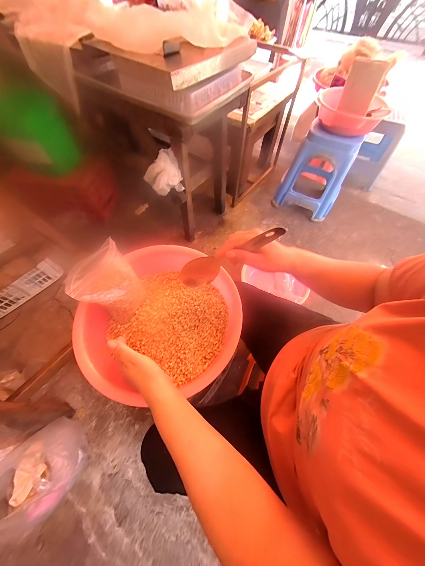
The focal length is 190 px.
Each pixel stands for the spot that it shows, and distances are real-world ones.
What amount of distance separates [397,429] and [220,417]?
13.88 inches

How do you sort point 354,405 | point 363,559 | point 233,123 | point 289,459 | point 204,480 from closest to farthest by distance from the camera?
point 363,559 < point 354,405 < point 204,480 < point 289,459 < point 233,123

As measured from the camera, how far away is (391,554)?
13.1cm

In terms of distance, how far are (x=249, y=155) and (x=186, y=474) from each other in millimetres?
1503

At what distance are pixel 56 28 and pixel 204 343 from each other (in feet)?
4.244

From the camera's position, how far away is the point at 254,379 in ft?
2.559

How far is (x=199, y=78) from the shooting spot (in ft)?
1.984

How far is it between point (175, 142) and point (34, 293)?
969 mm

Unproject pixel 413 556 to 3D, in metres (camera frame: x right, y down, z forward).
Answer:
(0.129, 0.176, 0.124)

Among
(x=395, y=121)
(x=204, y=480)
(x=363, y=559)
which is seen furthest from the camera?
(x=395, y=121)

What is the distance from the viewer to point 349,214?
50.25 inches

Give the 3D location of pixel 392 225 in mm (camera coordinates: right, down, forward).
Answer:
(1192, -383, 1279)

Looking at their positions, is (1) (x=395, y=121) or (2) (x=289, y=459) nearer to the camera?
(2) (x=289, y=459)

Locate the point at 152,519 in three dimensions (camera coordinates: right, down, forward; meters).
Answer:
(-0.179, 0.705, 0.577)

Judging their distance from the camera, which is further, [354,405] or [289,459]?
[289,459]

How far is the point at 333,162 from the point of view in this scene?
0.988 m

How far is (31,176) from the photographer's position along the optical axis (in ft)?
3.144

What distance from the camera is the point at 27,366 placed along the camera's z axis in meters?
0.814

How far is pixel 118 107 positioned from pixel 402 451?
1089mm

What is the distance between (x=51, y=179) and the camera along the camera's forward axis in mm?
1001

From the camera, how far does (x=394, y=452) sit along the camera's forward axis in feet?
0.517

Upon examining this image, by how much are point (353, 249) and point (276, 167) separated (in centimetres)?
81.7

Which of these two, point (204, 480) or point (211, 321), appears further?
point (211, 321)
